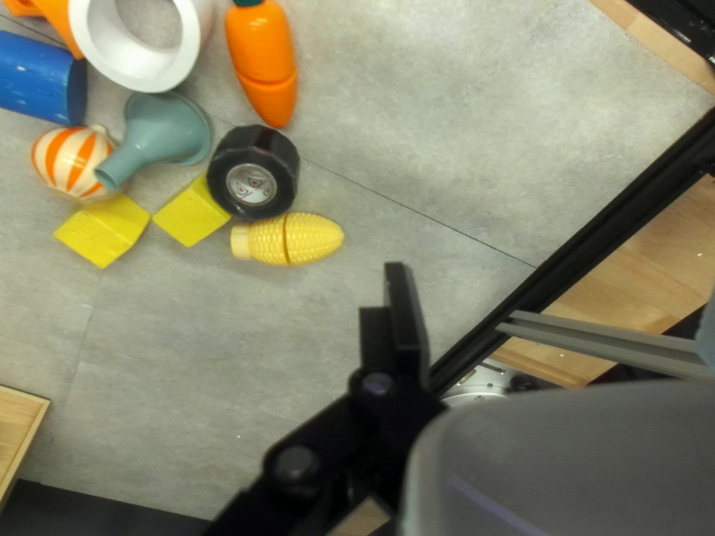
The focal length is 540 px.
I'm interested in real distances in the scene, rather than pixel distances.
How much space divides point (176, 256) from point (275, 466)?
362 mm

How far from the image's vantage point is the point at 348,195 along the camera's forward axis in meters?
0.380

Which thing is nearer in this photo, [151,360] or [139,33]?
[139,33]

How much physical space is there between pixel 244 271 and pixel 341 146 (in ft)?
0.473

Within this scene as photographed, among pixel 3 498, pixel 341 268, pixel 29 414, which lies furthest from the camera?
pixel 29 414

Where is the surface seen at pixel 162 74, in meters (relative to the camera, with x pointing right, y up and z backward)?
(-0.104, 0.103, -0.288)

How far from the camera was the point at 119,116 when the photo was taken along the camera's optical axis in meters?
0.344

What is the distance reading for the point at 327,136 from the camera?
348mm

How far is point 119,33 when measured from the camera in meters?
0.292

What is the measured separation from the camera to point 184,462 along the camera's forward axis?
2.224ft

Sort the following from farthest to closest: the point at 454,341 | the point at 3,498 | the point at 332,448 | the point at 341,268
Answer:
the point at 3,498 → the point at 454,341 → the point at 341,268 → the point at 332,448

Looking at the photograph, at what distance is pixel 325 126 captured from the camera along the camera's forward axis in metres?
0.343

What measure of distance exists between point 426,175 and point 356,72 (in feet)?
0.280

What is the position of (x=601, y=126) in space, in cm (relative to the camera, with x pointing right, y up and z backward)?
(15.3, 8.9, -33.5)

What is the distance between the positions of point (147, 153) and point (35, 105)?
6.3 cm

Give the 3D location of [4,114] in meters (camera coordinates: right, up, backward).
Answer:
(-0.228, 0.100, -0.350)

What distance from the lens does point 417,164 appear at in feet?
1.180

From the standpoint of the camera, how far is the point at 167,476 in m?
0.708

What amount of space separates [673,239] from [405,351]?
1.179ft

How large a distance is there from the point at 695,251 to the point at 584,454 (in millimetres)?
396

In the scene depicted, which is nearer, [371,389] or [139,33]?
[371,389]

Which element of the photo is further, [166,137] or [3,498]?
[3,498]

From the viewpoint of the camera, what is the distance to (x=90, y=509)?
742 mm
